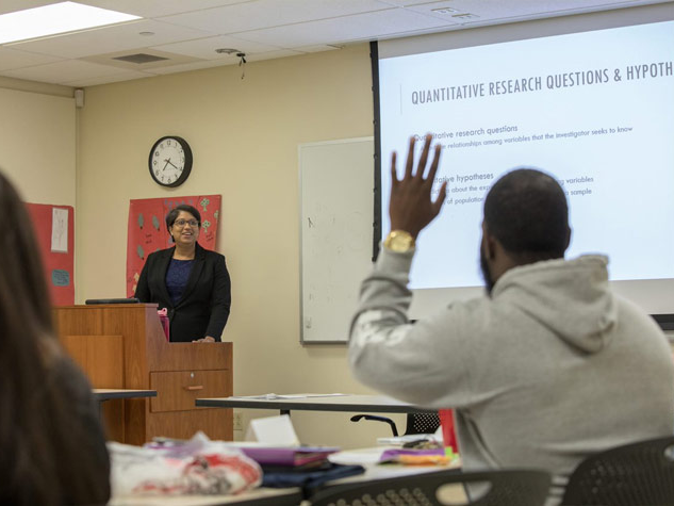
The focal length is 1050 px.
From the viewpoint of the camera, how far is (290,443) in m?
2.24

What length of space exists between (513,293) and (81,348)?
14.0 ft

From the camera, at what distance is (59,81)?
7.90 meters

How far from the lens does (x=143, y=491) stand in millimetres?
1818

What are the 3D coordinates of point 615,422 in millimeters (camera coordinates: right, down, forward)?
(500, 303, 1882)

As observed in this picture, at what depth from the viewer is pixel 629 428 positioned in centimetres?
190

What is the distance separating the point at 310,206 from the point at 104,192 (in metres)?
1.91

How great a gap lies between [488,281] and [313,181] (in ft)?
16.5

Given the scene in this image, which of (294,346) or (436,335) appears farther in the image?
(294,346)

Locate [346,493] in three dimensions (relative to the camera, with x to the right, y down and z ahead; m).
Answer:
(0.01, 0.35, 1.54)

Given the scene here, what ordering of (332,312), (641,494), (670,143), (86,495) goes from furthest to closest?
(332,312), (670,143), (641,494), (86,495)

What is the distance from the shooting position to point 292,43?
675cm

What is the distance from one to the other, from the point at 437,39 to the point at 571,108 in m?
0.95

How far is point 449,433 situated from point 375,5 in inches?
141

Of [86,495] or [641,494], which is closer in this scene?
[86,495]

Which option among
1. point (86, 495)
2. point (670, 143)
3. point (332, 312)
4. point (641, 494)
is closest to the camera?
point (86, 495)

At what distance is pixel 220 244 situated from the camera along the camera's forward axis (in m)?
7.49

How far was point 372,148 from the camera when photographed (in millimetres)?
6758

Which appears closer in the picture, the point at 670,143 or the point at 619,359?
the point at 619,359

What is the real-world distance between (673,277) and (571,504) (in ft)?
14.1

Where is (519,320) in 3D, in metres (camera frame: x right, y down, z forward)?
(0.32, 0.12, 1.85)

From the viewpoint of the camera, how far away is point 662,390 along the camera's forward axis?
194 centimetres

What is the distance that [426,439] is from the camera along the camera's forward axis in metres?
2.92
